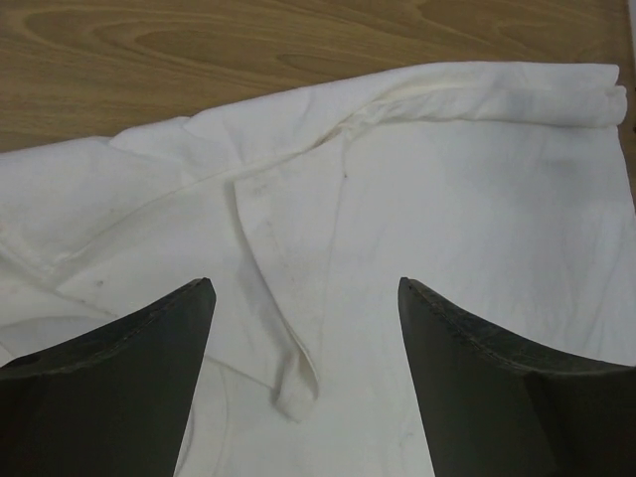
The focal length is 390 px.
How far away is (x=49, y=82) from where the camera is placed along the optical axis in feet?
0.72

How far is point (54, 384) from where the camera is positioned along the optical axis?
0.06 meters

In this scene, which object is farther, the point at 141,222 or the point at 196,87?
the point at 196,87

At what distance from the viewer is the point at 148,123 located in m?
0.24

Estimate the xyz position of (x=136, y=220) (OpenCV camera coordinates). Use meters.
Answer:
(-0.111, -0.015, 0.234)

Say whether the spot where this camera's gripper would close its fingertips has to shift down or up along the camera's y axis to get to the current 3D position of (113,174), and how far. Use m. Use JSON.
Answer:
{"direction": "up", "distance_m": 0.057}

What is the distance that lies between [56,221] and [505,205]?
1.227 ft

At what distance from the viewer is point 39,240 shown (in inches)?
8.31

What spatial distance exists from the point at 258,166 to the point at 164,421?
0.20 meters

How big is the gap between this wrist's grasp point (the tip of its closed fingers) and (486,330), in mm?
73

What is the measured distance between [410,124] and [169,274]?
232 mm

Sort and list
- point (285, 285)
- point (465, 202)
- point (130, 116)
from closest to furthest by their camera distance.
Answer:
point (130, 116), point (285, 285), point (465, 202)

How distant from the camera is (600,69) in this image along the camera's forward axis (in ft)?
1.54

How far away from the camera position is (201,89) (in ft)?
0.85

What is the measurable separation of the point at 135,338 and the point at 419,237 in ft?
0.91

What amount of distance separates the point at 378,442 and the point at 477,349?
0.866 feet

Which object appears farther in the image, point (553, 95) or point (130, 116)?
point (553, 95)

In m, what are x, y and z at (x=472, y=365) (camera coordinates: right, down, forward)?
(0.031, 0.025, 0.078)

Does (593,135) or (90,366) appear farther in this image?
(593,135)

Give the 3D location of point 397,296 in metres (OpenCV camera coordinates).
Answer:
(0.063, 0.043, 0.321)

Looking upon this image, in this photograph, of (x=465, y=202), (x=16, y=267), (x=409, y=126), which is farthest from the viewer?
(x=465, y=202)

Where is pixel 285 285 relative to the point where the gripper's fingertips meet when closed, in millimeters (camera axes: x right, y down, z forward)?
(-19, 13, 126)

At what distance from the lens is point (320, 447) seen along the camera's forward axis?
284 mm

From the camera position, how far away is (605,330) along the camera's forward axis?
0.46 metres

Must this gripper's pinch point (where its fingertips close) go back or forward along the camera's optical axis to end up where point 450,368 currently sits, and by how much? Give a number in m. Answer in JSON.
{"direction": "back", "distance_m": 0.058}

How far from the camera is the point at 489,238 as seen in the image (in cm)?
37.3

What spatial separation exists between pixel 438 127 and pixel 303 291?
19.6 centimetres
